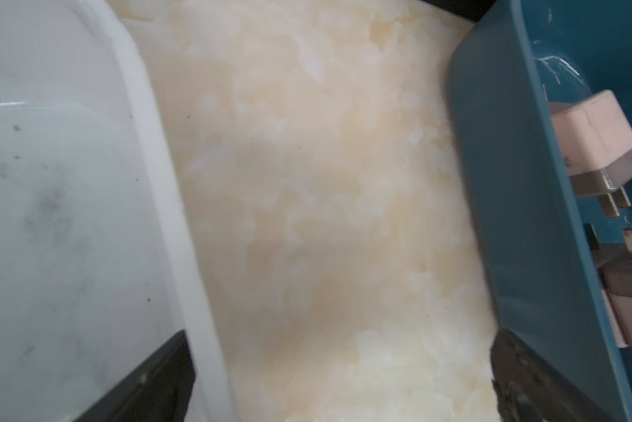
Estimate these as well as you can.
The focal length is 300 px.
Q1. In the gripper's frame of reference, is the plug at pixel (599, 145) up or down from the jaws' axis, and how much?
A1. Up 3.3 centimetres

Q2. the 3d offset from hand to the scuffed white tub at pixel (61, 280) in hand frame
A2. Left 10.4 centimetres; up 0.7 centimetres; forward 2.0 centimetres

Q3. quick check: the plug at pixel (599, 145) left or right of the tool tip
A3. Right

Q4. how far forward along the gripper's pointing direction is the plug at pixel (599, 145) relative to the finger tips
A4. 8.0 centimetres

